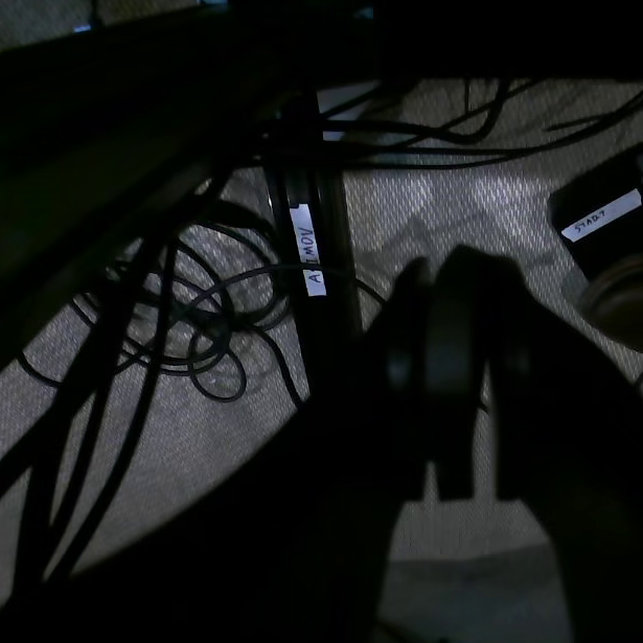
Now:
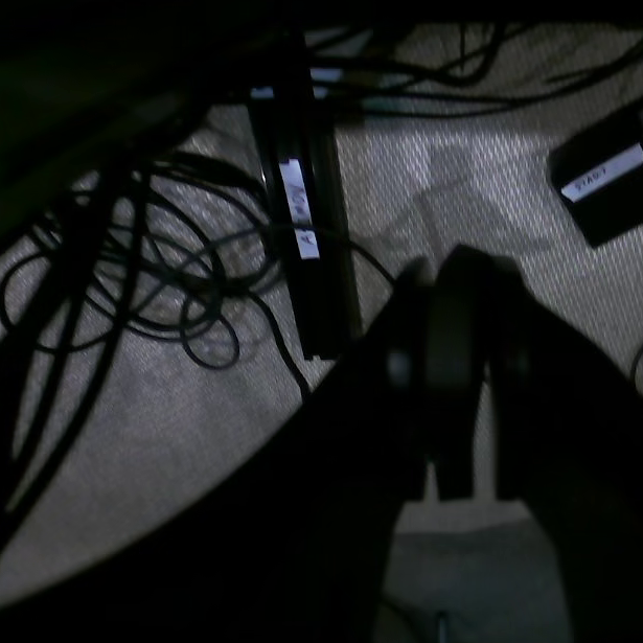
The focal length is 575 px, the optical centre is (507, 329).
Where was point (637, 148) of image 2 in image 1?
[634, 193]
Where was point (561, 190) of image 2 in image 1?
[562, 231]
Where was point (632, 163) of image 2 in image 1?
[629, 206]
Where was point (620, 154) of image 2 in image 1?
[618, 198]
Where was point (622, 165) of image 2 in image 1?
[620, 208]
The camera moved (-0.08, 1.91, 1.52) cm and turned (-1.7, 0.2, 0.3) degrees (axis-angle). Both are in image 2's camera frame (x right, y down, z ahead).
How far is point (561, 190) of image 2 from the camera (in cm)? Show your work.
In image 1: (562, 231)
Lens distortion: small
Without the rotation = (562, 231) rotated by (1.7, -0.2, -0.3) degrees = (560, 213)
Shift in y = 213 - 190 = 23 px
Pixels from centre = 213 - 329 = -116 px
Depth = (focal length · move down - pixels from centre · move ahead) / shift = (575 · 1.91 - (-116) · 1.52) / 23 = (1098.25 - (-176.32)) / 23 = 1274.57 / 23 = 55.4 cm
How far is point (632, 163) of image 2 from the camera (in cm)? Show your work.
In image 1: (629, 206)
Lens distortion: small
Without the rotation = (629, 206) rotated by (1.7, -0.2, -0.3) degrees = (627, 187)
Shift in y = 187 - 163 = 24 px
Pixels from centre = 187 - 329 = -142 px
Depth = (focal length · move down - pixels from centre · move ahead) / shift = (575 · 1.91 - (-142) · 1.52) / 24 = (1098.25 - (-215.84)) / 24 = 1314.09 / 24 = 54.8 cm
